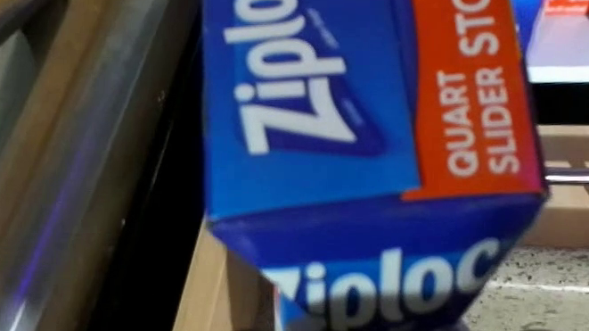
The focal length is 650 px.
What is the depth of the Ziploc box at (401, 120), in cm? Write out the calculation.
Actual size ≈ 4.8 cm
Endpoints: (205, 124), (531, 118)
Size in pixels = √((531 − 205)² + (124 − 118)²) = 326 px
Distance from the camera = focal length × actual size / size in pixels = 650 × 4.8 / 326 = 9.6 cm
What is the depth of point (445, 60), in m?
0.099
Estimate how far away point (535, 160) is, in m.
0.093
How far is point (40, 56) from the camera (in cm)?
33.0
